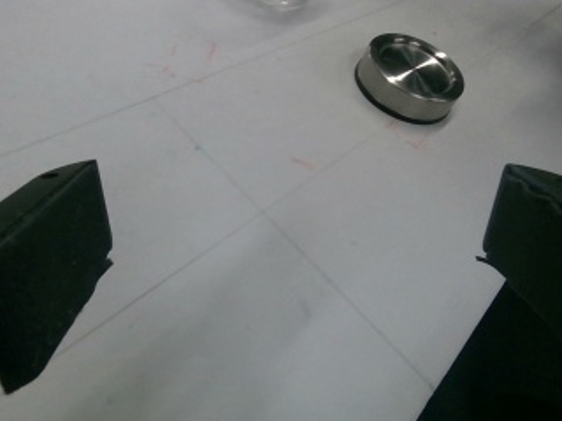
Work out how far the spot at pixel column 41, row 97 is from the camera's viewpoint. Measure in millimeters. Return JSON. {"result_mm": 193}
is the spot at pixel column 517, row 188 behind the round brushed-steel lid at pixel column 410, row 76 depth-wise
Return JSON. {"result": false}
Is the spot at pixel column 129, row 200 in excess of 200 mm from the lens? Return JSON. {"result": false}
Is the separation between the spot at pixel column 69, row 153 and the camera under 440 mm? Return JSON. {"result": true}
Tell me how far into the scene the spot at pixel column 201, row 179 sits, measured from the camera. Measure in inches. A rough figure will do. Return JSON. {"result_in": 7}
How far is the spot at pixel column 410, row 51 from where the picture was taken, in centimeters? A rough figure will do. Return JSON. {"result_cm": 27}
